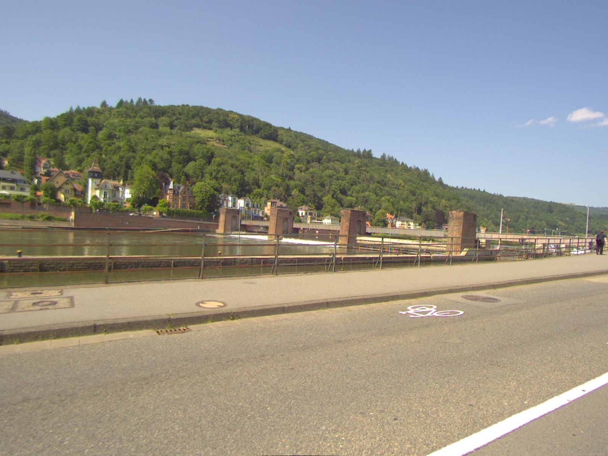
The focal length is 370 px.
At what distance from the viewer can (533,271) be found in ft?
43.8

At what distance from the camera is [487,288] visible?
400 inches

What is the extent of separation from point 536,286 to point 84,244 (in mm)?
11546

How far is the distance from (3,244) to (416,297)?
8233 millimetres

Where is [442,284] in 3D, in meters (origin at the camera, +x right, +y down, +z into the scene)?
(3.60, 1.40, 9.70)

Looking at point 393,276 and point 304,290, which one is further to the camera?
point 393,276

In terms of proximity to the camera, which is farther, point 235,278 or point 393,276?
point 393,276

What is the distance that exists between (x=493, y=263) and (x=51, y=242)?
574 inches

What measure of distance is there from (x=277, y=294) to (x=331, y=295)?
1090 millimetres

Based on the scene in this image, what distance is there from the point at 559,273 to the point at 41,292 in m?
15.6

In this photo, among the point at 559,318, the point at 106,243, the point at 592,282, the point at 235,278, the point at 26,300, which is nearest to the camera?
the point at 26,300

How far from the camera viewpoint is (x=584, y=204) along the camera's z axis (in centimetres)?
3007

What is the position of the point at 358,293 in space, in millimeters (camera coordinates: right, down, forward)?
(1165, 1358, 8036)

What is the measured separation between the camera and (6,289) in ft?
21.2

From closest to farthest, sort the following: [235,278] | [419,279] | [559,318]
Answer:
1. [559,318]
2. [235,278]
3. [419,279]

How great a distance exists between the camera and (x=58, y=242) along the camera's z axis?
711cm

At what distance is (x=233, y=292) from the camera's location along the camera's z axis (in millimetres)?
7373

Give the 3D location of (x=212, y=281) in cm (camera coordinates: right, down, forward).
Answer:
(-203, 114, 828)

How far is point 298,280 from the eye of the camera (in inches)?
345

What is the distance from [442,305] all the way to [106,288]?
6.65 metres

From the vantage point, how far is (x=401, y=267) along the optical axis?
12.1 m

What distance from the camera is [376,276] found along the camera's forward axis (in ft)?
33.7

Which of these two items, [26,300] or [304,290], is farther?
[304,290]
